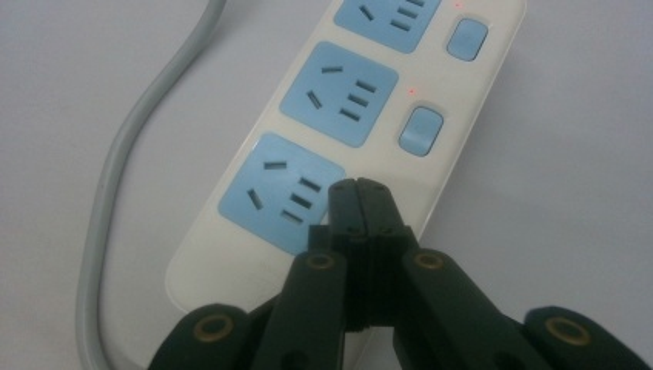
Say the depth of the blue rocker switch @ (419, 130).
1. 12 centimeters 2. 25 centimeters 3. 55 centimeters 4. 120 centimeters
Answer:
1
Estimate the distance that separates the blue rocker switch @ (419, 130) and the surface at (180, 190).
1. 46 centimeters 2. 22 centimeters 3. 10 centimeters
Answer:
3
If I'm looking through this camera, how far away is the surface at (179, 139)?
1. 7 centimeters 2. 3 centimeters 3. 2 centimeters 4. 15 centimeters
Answer:
4
At what distance from the camera does the surface at (251, 30) appear?
1. 8 centimeters 2. 35 centimeters 3. 76 centimeters 4. 17 centimeters
Answer:
4
